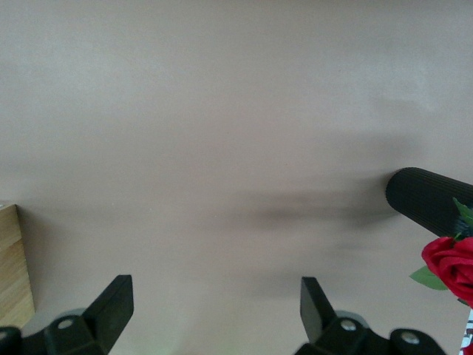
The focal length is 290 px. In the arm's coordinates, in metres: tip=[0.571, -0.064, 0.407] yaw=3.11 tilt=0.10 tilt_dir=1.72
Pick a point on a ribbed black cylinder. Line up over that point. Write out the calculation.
Ribbed black cylinder: at (421, 194)
Going straight down, the gripper lands at: (227, 165)
Offset right in the picture: about 0.324 m
Offset up in the picture: about -0.035 m
Picture right, in the arm's axes = (cos(yaw), sin(yaw)) = (cos(3.11), sin(3.11)) = (-1.000, 0.032)
Picture up, in the arm's axes = (-sin(yaw), cos(yaw)) = (-0.032, -1.000)
Move = offset right * picture right + offset up * picture up = 0.324 * (-1.000, 0.032) + (-0.035) * (-0.032, -1.000) = (-0.323, 0.045) m
New position = tip + move = (0.571, -0.064) + (-0.323, 0.045) = (0.248, -0.019) m
Length of the move = sqrt((-0.323)^2 + 0.045^2) = 0.326 m
Lined up before the move (within 0.02 m)? 0.326 >= 0.02, so no
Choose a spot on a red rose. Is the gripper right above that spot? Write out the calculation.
Red rose: at (447, 257)
Going straight down, the gripper lands at: (227, 165)
Offset right in the picture: about 0.192 m
Offset up in the picture: about -0.026 m
Picture right, in the arm's axes = (cos(yaw), sin(yaw)) = (cos(3.11), sin(3.11)) = (-1.000, 0.032)
Picture up, in the arm's axes = (-sin(yaw), cos(yaw)) = (-0.032, -1.000)
Move = offset right * picture right + offset up * picture up = 0.192 * (-1.000, 0.032) + (-0.026) * (-0.032, -1.000) = (-0.191, 0.032) m
New position = tip + move = (0.571, -0.064) + (-0.191, 0.032) = (0.380, -0.032) m
Length of the move = sqrt((-0.191)^2 + 0.032^2) = 0.194 m
Lined up (within 0.02 m)? 0.194 >= 0.02, so no
